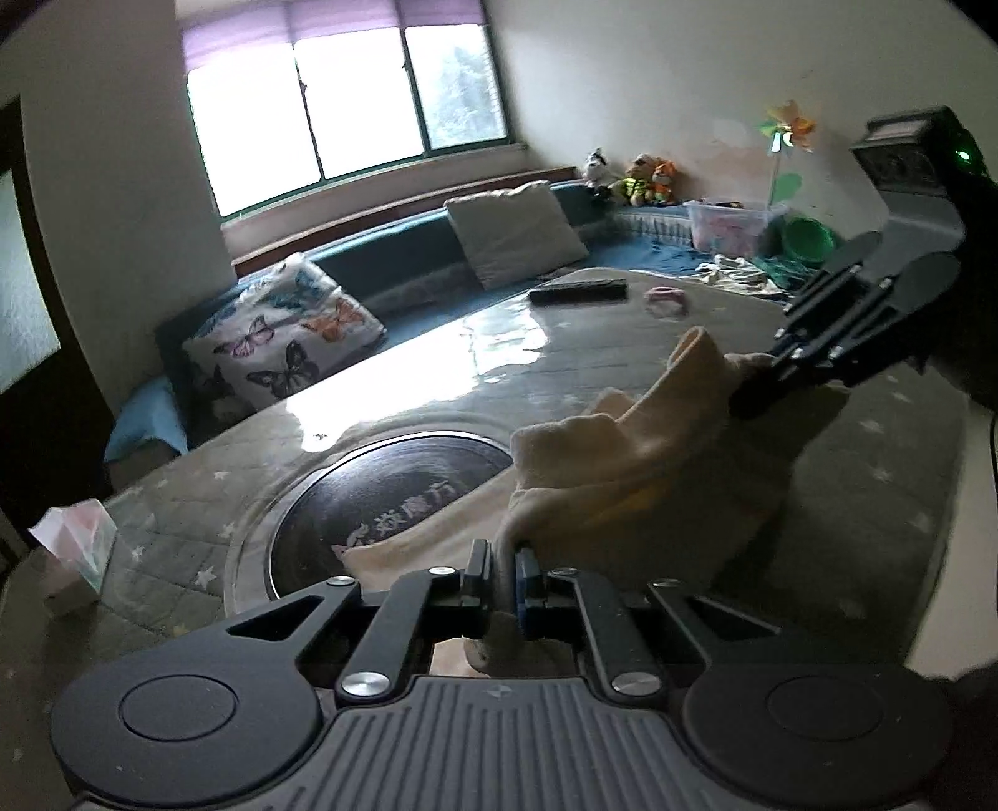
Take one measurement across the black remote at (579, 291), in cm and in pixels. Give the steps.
Real size: about 16.3 cm
Opposite edges: (527, 295), (628, 288)
Size in pixels = sqrt((628 - 527)^2 + (295 - 288)^2) = 101 px
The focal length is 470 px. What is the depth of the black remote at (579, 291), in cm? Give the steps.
Depth = focal length * real size / size in pixels = 470 * 16.3 / 101 = 75.9 cm
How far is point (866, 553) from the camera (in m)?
0.234
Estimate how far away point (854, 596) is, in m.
0.214
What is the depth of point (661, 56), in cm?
163.1
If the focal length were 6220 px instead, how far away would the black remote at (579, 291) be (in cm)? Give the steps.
Depth = focal length * real size / size in pixels = 6220 * 16.3 / 101 = 1003.8 cm
